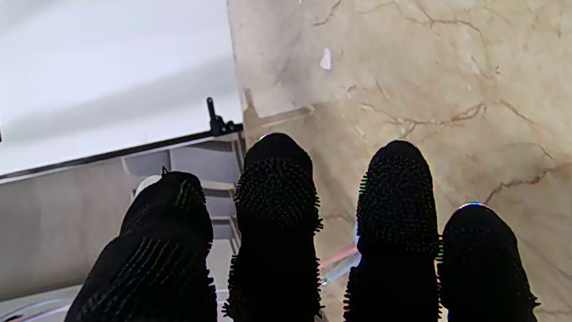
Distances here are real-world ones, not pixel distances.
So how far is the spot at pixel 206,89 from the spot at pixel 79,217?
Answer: ~33.2 inches
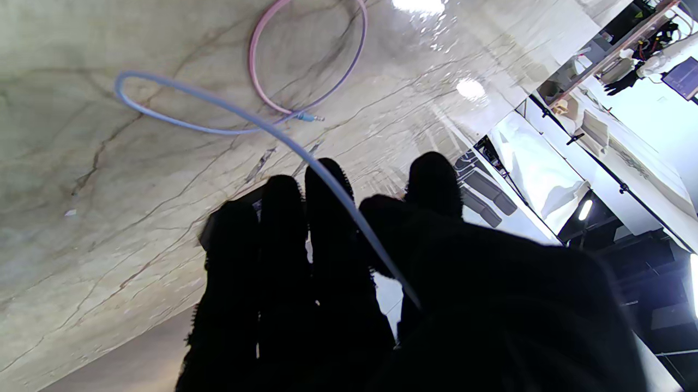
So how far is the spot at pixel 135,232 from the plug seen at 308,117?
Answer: ~5.6 inches
